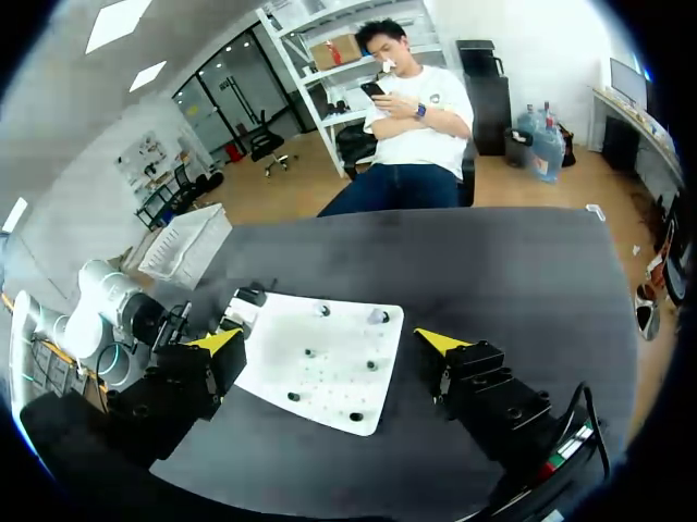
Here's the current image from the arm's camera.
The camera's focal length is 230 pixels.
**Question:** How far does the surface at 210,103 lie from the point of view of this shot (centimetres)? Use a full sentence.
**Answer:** In camera coordinates, the surface at 210,103 has a depth of 332 cm.

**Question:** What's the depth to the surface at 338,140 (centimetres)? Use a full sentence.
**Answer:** The estimated depth of the surface at 338,140 from the camera is 187 cm.

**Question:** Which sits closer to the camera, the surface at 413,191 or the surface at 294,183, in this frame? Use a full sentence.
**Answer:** Between the surface at 413,191 and the surface at 294,183, the one closer to the camera is the surface at 413,191.

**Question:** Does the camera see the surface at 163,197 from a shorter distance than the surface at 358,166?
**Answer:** Nope

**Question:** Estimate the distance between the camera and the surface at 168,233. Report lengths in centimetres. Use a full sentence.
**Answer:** Relative to the camera, the surface at 168,233 sits at a depth of 66 cm.

